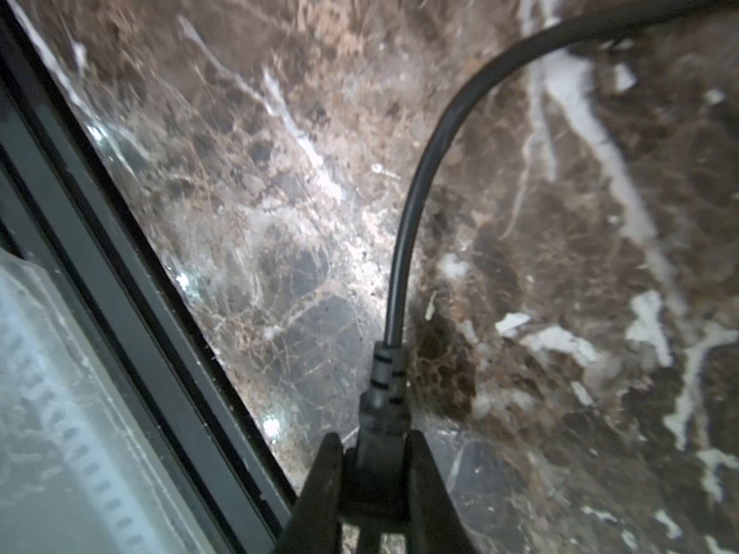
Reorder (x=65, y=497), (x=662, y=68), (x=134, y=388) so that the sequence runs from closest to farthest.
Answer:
(x=662, y=68)
(x=134, y=388)
(x=65, y=497)

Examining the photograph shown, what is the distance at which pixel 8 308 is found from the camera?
0.162 m

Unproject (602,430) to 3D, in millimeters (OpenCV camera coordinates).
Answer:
(69, 42, 91)

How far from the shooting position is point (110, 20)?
11.7 centimetres

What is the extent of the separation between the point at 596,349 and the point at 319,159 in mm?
100

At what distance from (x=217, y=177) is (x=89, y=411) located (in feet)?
0.458

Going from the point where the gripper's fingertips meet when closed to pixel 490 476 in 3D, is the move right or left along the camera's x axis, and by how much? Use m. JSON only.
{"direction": "right", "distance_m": 0.039}

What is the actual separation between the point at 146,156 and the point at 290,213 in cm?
6.7

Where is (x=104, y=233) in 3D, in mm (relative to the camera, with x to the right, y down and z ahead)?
(-120, -18, 141)

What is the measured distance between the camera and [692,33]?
2.72 inches

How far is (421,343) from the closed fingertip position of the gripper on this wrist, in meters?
0.034

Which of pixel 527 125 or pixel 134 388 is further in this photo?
pixel 134 388

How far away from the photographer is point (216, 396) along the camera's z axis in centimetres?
13.6

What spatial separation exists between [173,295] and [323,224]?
8.0cm

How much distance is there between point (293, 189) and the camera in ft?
0.352

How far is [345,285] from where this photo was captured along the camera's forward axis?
0.355 ft

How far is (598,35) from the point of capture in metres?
0.073

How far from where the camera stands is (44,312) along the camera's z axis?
0.508 ft

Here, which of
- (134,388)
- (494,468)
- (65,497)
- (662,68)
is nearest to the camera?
(662,68)

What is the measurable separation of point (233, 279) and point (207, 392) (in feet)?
0.171

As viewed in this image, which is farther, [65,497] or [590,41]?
[65,497]

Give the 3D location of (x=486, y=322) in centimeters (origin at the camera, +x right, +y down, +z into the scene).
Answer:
(3.6, 1.3, 9.6)

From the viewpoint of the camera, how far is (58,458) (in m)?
0.180

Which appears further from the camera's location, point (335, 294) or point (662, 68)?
point (335, 294)

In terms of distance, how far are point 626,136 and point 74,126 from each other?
20.3 cm

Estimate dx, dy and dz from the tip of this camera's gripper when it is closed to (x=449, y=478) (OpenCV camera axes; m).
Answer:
(0.027, 0.017, 0.015)

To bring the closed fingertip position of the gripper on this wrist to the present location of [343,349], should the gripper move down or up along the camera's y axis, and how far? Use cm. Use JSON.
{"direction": "up", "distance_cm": 2.6}
